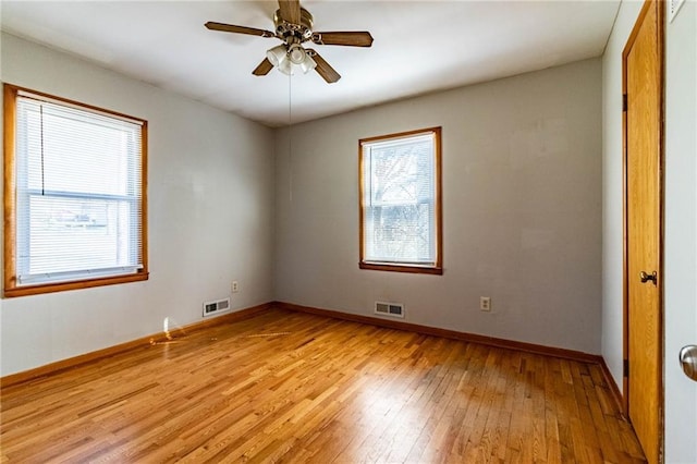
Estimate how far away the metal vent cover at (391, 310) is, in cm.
364.6
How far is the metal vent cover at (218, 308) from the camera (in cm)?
380.9
